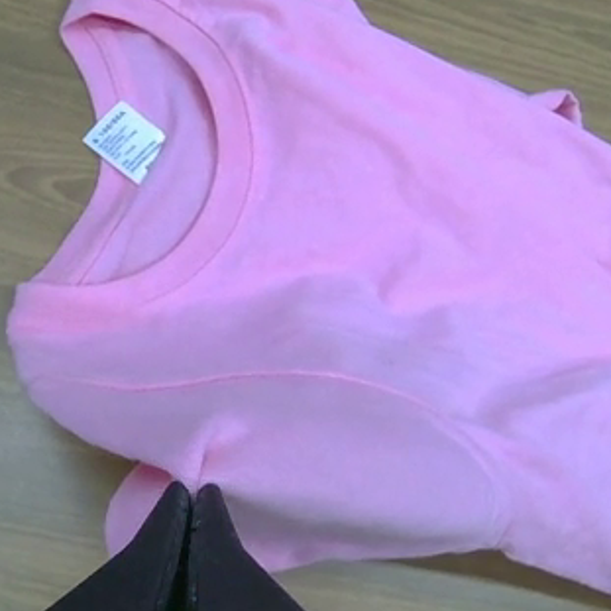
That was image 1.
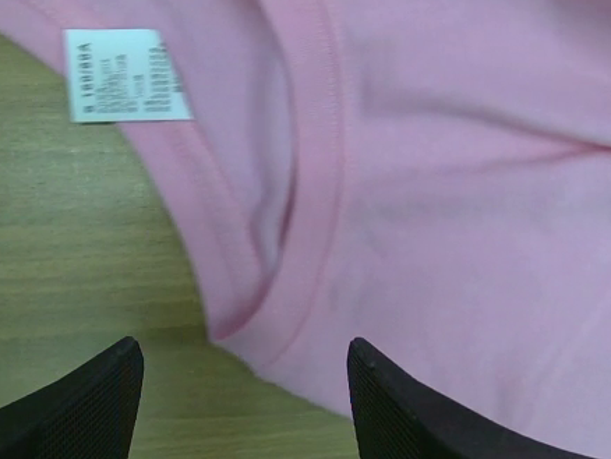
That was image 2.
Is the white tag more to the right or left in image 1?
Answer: left
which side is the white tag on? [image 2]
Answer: left
